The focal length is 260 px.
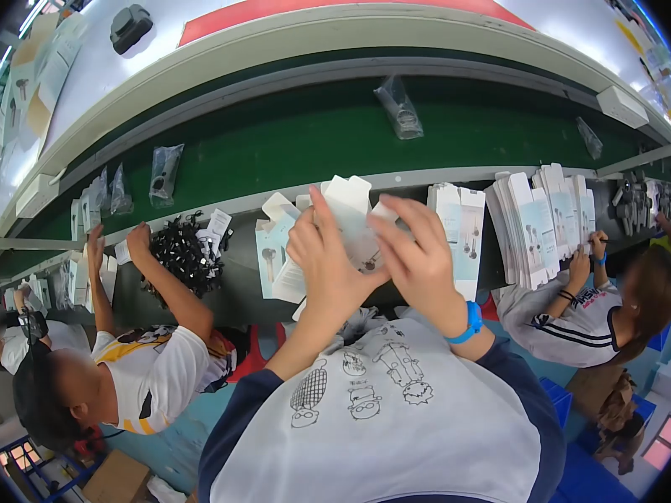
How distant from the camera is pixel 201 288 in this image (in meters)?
0.648

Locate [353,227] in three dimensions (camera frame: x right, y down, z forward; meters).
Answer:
(0.021, -0.028, 0.306)

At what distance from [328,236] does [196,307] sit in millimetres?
401

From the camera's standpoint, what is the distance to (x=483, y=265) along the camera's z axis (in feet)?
2.144

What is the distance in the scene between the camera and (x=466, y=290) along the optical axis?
517 mm

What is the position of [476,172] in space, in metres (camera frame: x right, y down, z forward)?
(0.391, -0.219, 0.614)

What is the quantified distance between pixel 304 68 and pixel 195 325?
0.732 m

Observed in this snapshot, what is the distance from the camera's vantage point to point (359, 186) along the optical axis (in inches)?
10.69

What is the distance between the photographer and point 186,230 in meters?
0.625

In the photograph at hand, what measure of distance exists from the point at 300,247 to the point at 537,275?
563 millimetres

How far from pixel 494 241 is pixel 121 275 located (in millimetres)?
1223

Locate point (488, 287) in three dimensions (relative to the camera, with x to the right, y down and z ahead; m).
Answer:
(0.456, 0.106, 0.668)

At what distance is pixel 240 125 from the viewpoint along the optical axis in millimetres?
642

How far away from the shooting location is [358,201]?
11.02 inches

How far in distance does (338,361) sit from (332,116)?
0.613 metres

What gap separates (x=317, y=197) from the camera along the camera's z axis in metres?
0.273

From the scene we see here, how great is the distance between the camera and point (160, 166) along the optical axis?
61.4 cm
